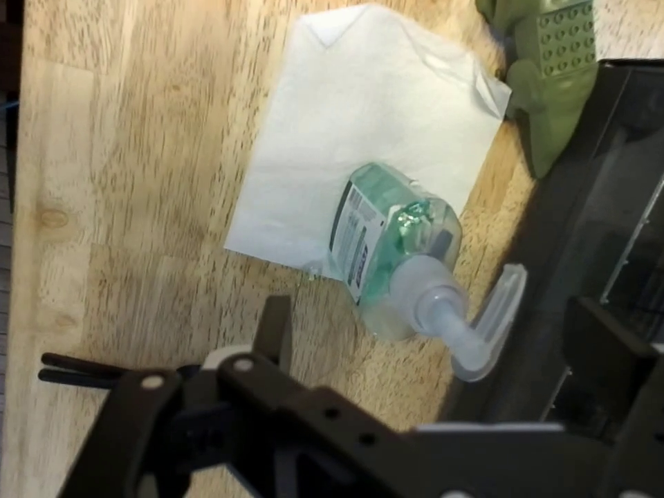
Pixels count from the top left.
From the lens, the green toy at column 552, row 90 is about 27.4 cm away.
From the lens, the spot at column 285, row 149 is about 30.8 cm away.
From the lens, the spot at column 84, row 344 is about 33.1 cm away.
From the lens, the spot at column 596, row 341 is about 14.0 cm away.
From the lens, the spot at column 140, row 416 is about 9.6 cm away.
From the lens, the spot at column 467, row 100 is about 31.7 cm away.
